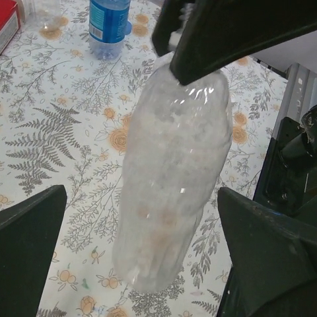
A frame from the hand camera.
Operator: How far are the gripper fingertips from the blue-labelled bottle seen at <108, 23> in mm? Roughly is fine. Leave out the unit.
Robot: 362
